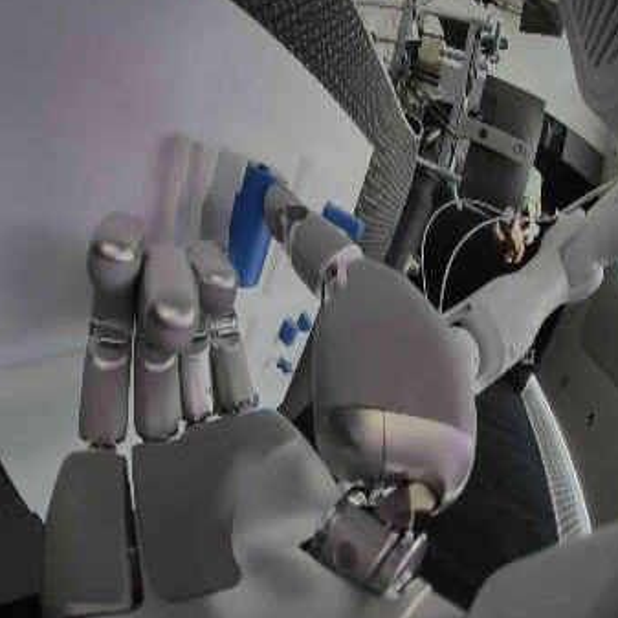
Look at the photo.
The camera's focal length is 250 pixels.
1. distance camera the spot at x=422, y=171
The depth is 1112 mm.
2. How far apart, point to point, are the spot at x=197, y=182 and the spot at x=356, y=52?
roughly 213 mm
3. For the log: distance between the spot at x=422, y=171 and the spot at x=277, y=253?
Looks like 1191 mm.
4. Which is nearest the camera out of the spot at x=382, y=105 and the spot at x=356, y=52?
I'd say the spot at x=356, y=52.
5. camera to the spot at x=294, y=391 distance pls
507 mm.
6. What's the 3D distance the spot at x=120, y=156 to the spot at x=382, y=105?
Just about 339 mm.
